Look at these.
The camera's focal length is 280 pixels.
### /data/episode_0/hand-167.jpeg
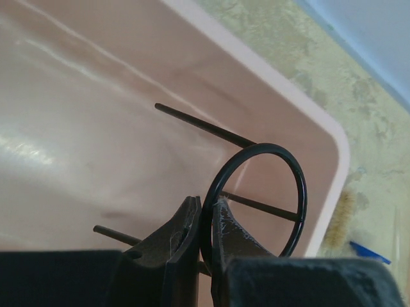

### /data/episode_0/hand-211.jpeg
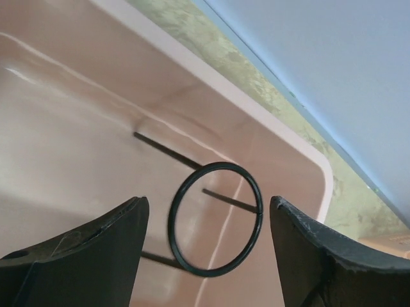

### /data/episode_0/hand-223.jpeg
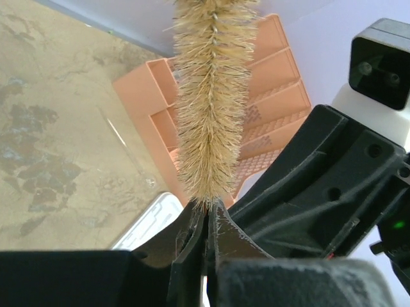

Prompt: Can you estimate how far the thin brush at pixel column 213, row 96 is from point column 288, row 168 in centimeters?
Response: 8.5 cm

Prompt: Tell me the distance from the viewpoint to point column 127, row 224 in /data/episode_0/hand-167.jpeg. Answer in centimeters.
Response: 27.3 cm

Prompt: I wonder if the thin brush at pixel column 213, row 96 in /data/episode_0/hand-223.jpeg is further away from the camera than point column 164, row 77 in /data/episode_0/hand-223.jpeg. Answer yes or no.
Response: No

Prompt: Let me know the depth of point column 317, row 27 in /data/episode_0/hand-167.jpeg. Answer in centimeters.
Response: 36.1 cm

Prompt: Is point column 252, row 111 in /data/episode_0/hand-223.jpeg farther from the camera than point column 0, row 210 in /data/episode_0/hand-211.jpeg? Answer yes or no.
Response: Yes

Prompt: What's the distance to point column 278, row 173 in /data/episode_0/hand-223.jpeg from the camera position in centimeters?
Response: 16.7 cm

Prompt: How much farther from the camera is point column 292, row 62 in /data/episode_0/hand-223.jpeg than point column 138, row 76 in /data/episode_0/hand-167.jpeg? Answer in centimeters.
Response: 39.7 cm

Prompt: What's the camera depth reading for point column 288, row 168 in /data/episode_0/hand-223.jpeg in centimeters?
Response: 16.6 cm

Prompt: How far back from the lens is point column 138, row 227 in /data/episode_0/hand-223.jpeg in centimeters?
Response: 45.5 cm

